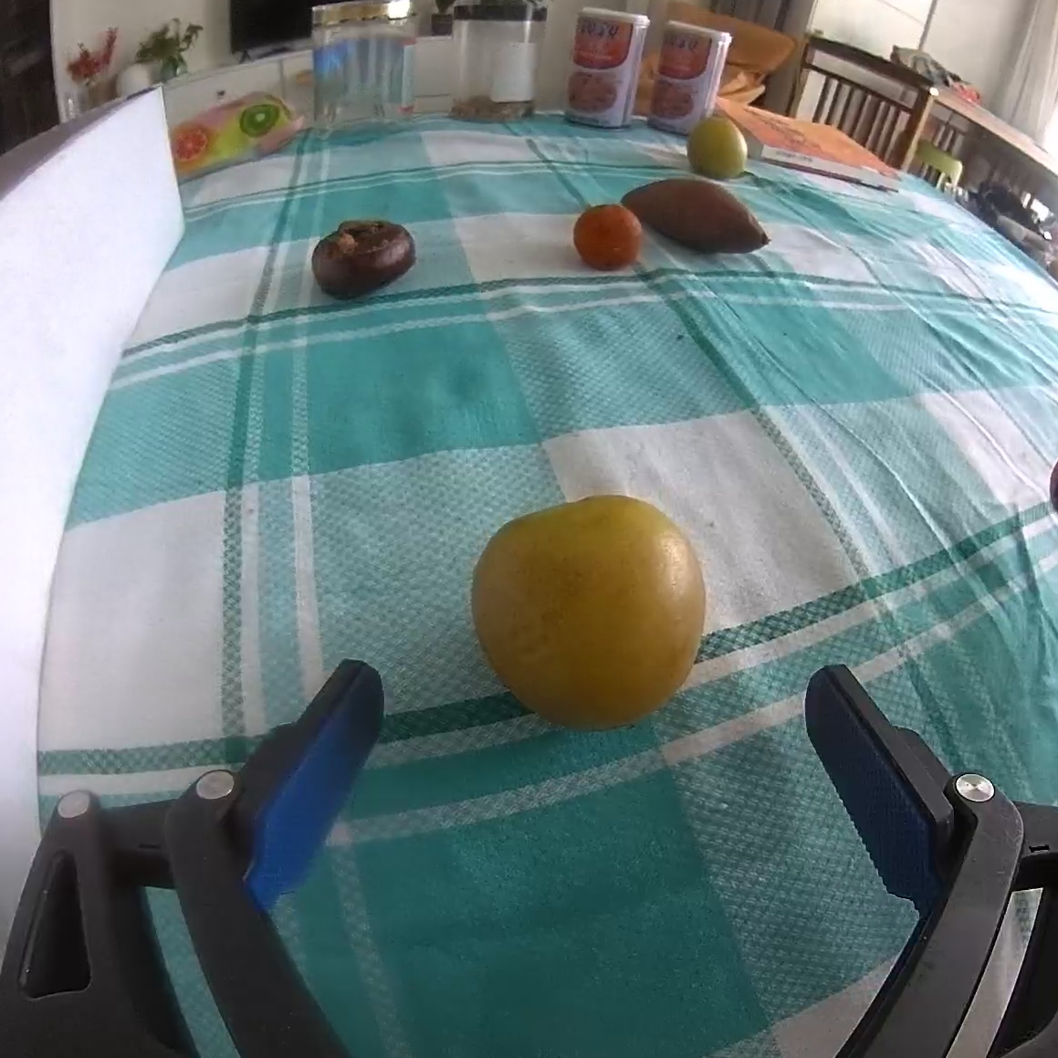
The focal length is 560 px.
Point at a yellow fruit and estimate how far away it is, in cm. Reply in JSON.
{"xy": [585, 593], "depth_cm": 9.7}
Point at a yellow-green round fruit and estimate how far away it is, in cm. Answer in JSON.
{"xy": [717, 144], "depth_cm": 36.0}
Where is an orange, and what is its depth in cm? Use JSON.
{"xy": [605, 235], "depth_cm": 23.6}
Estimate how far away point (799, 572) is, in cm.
15.8
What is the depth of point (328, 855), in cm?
9.5
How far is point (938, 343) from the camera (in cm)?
27.5
